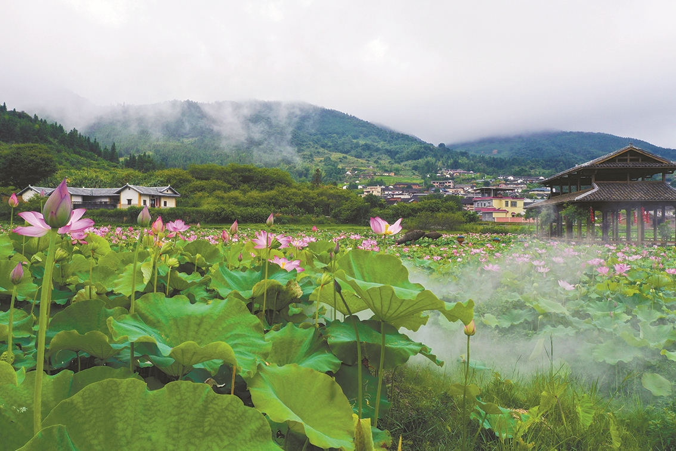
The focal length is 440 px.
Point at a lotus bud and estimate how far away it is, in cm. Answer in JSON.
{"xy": [58, 207], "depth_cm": 92.2}
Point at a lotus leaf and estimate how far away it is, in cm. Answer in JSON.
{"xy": [196, 330], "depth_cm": 141.0}
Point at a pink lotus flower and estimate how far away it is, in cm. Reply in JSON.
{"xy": [45, 228], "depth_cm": 99.9}
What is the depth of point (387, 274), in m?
1.700
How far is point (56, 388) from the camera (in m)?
1.068
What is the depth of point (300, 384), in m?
1.255
